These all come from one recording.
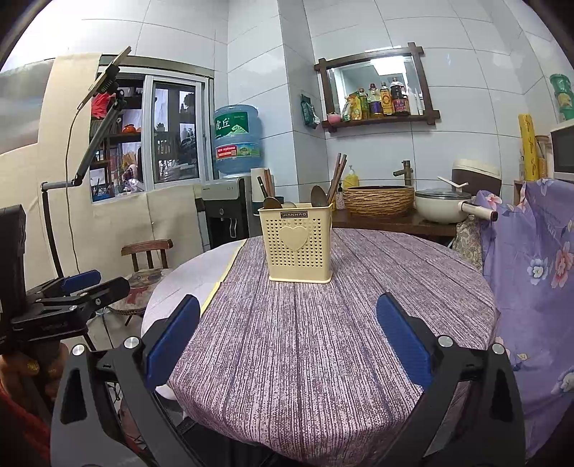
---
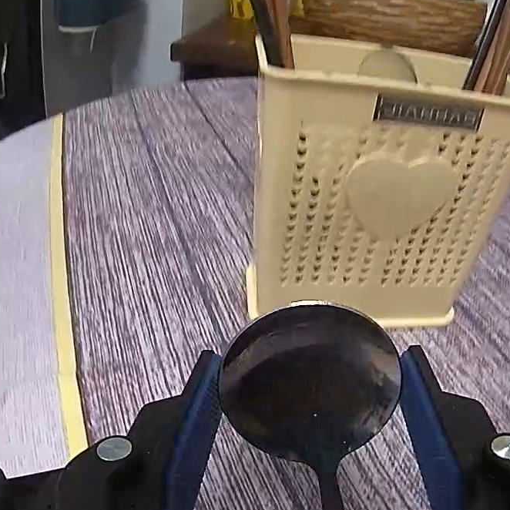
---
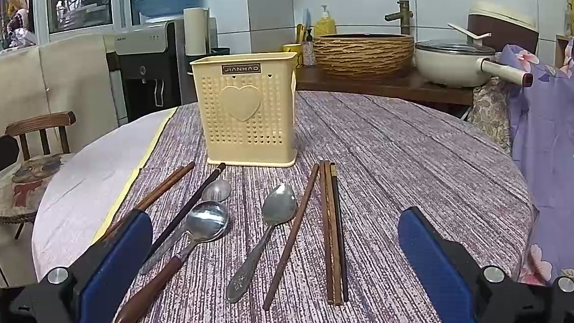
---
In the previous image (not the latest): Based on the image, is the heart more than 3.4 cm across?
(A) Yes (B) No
(A)
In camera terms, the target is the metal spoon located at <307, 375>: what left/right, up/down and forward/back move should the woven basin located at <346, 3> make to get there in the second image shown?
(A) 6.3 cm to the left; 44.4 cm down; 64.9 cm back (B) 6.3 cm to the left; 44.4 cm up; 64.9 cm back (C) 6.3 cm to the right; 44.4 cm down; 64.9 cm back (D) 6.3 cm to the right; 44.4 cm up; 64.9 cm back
(A)
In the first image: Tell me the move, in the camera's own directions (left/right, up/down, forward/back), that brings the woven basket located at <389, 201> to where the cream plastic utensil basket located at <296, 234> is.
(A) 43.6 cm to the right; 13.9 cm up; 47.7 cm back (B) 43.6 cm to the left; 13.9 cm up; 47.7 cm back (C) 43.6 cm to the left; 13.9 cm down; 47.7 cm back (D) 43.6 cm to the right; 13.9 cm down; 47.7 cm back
(C)
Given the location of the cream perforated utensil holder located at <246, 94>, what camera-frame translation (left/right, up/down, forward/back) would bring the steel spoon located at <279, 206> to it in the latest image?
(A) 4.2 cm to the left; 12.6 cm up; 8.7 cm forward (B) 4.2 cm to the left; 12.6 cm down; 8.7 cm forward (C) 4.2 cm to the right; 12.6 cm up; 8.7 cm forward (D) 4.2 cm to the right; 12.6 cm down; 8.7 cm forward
(A)
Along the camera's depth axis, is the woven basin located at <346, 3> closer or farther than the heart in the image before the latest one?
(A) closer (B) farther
(B)
